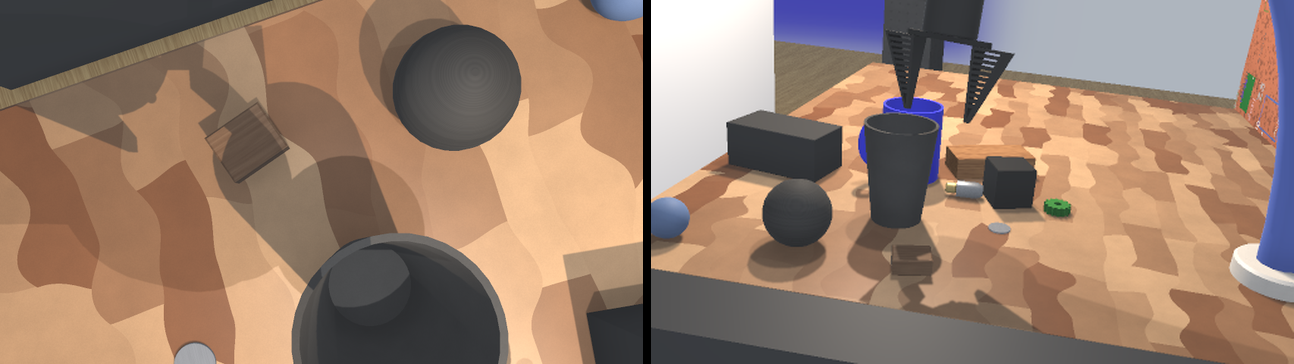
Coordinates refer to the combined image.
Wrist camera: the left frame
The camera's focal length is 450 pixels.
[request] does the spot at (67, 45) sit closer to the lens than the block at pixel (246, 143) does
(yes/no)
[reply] No
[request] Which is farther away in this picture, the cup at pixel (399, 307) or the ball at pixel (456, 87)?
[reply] cup
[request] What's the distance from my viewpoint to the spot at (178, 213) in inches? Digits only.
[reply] 10.8
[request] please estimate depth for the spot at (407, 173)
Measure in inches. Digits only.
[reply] 10.8
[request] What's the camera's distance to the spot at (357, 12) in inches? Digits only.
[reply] 11.0
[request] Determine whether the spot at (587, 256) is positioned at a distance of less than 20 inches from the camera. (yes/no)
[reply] Yes
